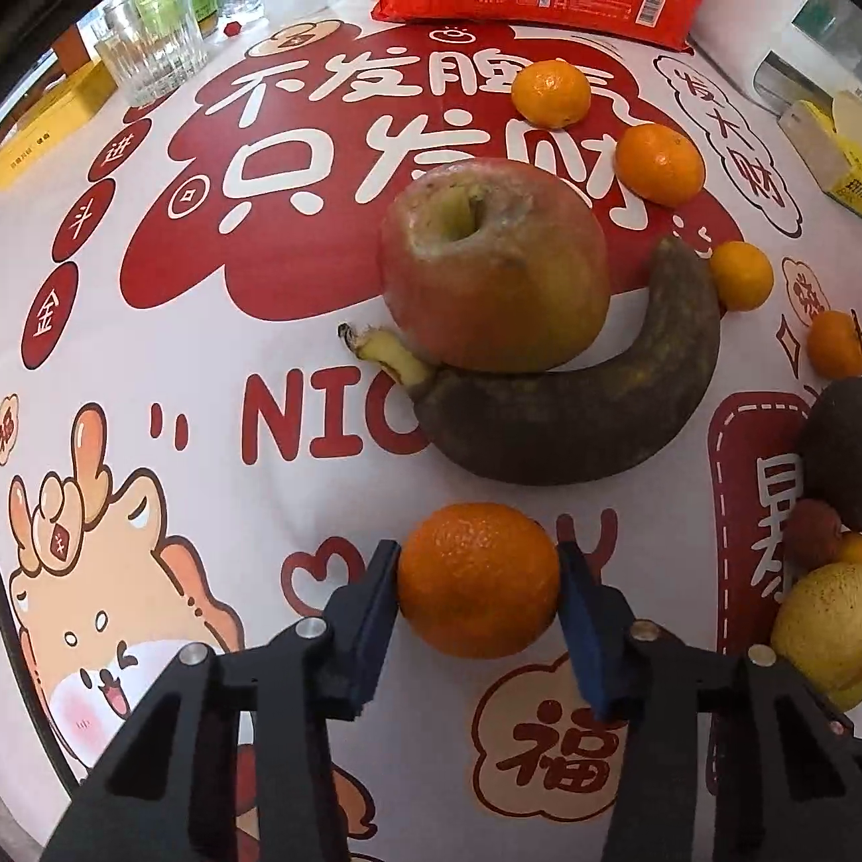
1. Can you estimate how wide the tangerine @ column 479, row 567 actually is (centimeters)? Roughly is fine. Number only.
4
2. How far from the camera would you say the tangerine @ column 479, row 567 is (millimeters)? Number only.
95
